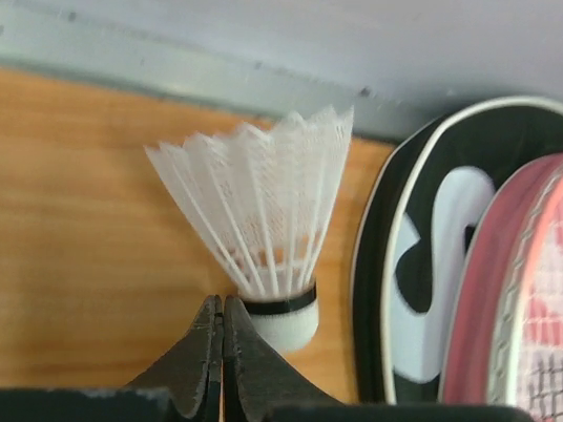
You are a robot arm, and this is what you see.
Prompt: In pixel coordinates with the origin at the top-left and y increasing downward, which has the larger y value: the feather shuttlecock or the pink racket?
Response: The pink racket.

Prompt: If I nudge the pink racket away from the feather shuttlecock, which way does it travel in the photo, right or left?
Response: Right.

Prompt: If a divider is placed between the pink racket and the feather shuttlecock, on which side of it in the image does the pink racket end up, left or right?
Response: Right.

Prompt: Sweeping your gaze down the frame from its upper edge, which would you notice first, the feather shuttlecock or the pink racket?
Response: The feather shuttlecock.

